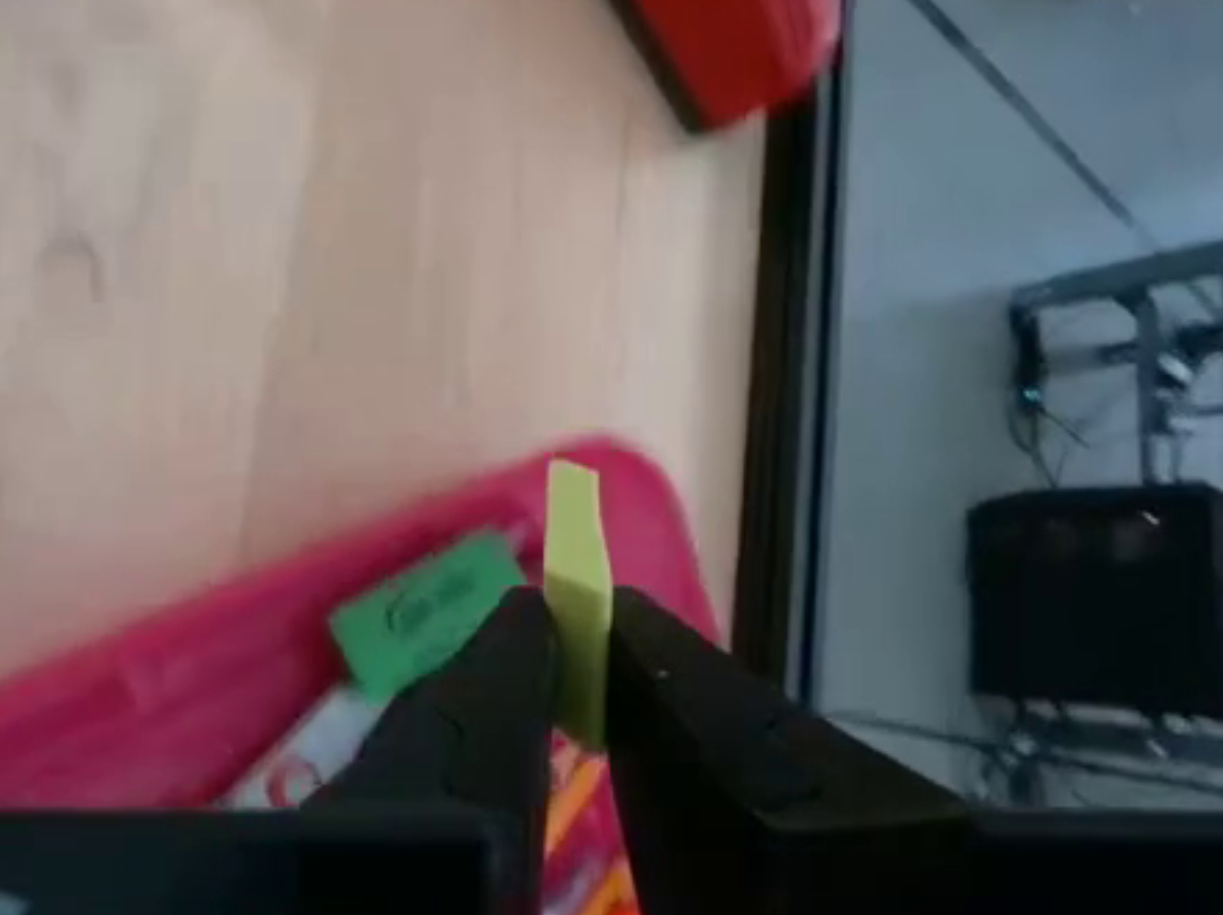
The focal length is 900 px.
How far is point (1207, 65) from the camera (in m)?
3.296
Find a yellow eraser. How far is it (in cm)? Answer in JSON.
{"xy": [578, 569], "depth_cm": 10.0}
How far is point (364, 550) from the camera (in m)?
0.196
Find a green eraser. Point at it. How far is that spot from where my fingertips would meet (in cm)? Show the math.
Where the fingertips would meet: pixel (570, 619), depth: about 10.9 cm
Green eraser: pixel (411, 619), depth: about 18.7 cm
Ahead = object depth - fingertip depth = 18.7 - 10.9 = 7.8 cm
Right of the fingertips: about -2.5 cm
Down from the fingertips: about 1.3 cm
Distance = sqrt(ahead^2 + right^2 + down^2) = sqrt(7.8^2 + (-2.5)^2 + 1.3^2) = 8.3 cm
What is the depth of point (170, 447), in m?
0.176
